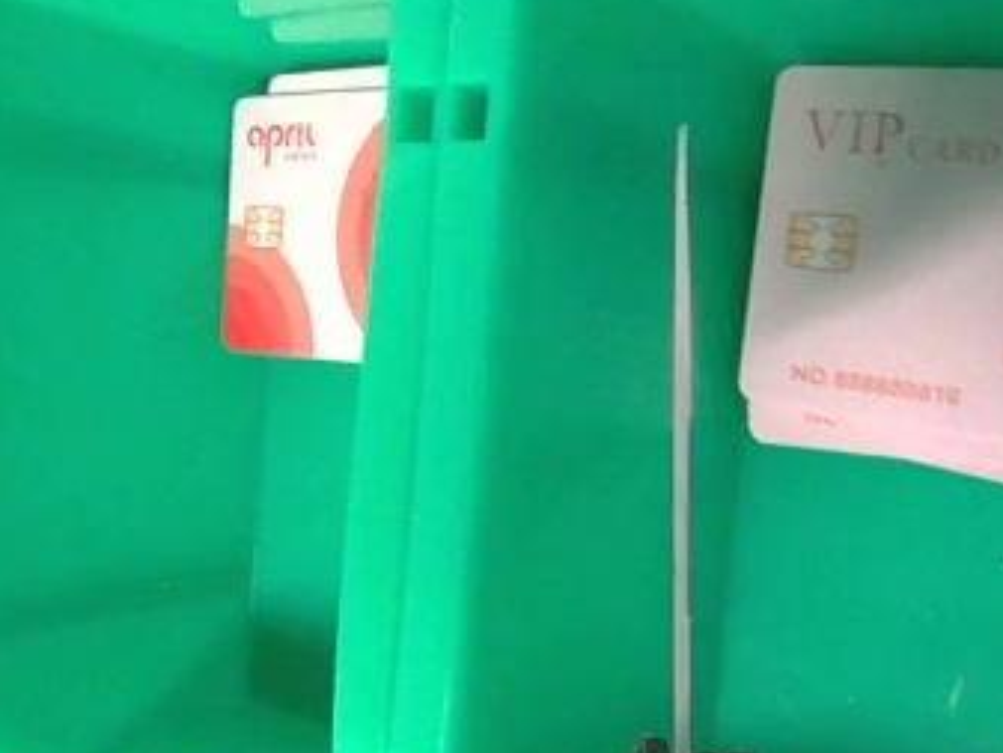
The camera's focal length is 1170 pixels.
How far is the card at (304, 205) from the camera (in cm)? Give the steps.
Real size ~ 5.3 cm
Opposite edges: (295, 355), (311, 94)
Size in pixels = sqrt((311 - 295)**2 + (355 - 94)**2) = 261 px
Distance = focal length * real size / size in pixels = 1170 * 5.3 / 261 = 23.8 cm
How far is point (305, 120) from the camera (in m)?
0.24
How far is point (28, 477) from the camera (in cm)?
21.9
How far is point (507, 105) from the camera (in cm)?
13.9
